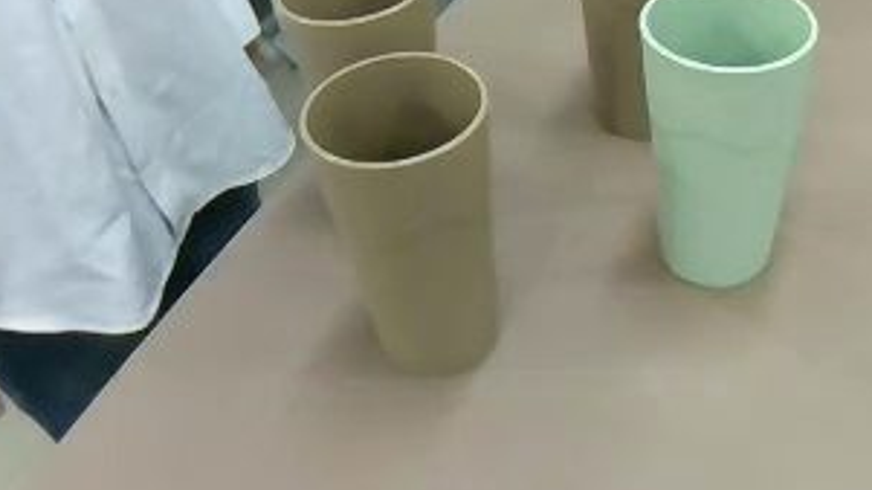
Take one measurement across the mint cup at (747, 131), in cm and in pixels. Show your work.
True size ≈ 7.6 cm
Edge pixels: (653, 131), (801, 131)
Size in pixels = 801 - 653 = 148 px
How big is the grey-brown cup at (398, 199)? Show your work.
True size ≈ 16.9 cm
Edge pixels: (392, 56), (407, 372)
Size in pixels = √((407 - 392)² + (372 - 56)²) = 316 px
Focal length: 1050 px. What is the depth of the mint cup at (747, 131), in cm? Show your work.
Depth = focal length × true size / size in pixels = 1050 × 7.6 / 148 = 53.9 cm
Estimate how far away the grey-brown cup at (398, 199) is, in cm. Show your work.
Depth = focal length × true size / size in pixels = 1050 × 16.9 / 316 = 56.2 cm
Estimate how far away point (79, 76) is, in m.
0.68
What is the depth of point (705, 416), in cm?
54.4
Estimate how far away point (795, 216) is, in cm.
64.0
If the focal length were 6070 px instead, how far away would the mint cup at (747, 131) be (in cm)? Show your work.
Depth = focal length × true size / size in pixels = 6070 × 7.6 / 148 = 311.7 cm
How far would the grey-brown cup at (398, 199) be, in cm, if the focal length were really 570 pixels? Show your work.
Depth = focal length × true size / size in pixels = 570 × 16.9 / 316 = 30.5 cm
